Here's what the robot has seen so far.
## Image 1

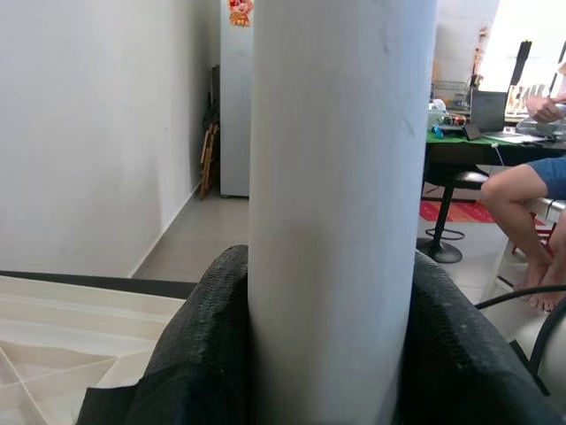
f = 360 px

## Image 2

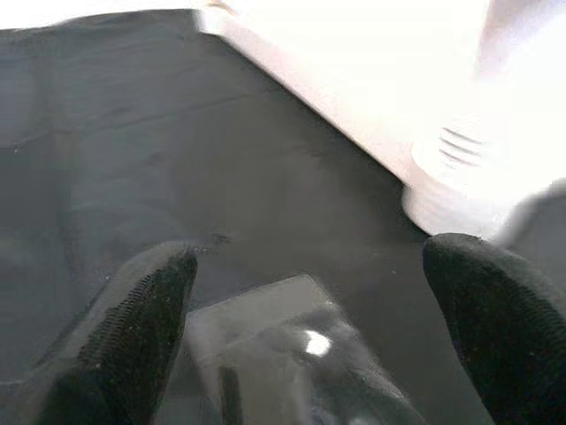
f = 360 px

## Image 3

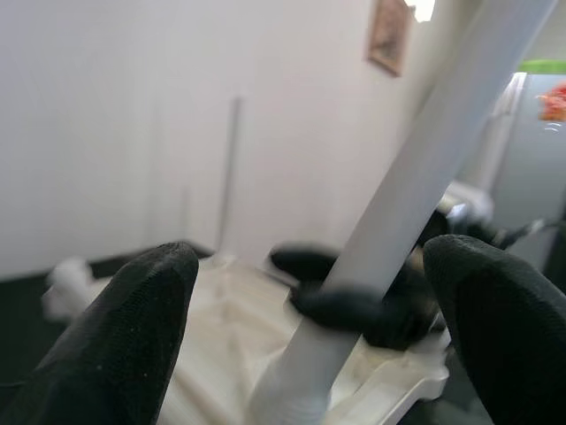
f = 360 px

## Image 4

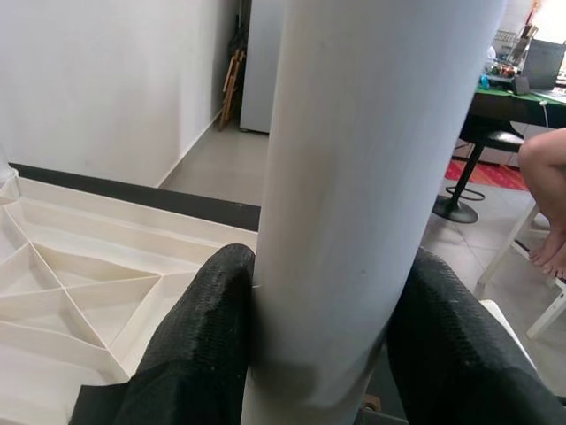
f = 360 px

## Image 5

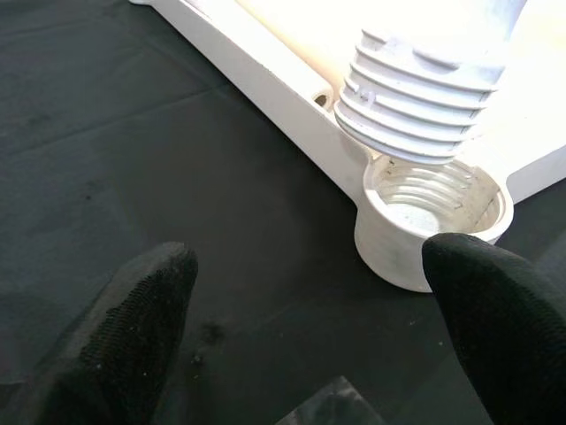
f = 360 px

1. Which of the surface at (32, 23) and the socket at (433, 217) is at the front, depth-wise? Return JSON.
{"result": "socket at (433, 217)"}
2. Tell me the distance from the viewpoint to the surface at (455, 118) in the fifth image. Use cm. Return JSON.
{"result_cm": 10.9}
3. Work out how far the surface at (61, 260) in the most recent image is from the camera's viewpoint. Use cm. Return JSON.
{"result_cm": 16.7}
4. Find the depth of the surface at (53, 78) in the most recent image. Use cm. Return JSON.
{"result_cm": 28.3}
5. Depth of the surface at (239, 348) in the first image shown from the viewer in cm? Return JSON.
{"result_cm": 6.3}
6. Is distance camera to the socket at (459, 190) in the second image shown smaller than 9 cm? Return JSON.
{"result": false}
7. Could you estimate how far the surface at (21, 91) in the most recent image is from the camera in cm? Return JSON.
{"result_cm": 26.6}
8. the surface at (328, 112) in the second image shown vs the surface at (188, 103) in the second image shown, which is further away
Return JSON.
{"result": "surface at (188, 103) in the second image shown"}
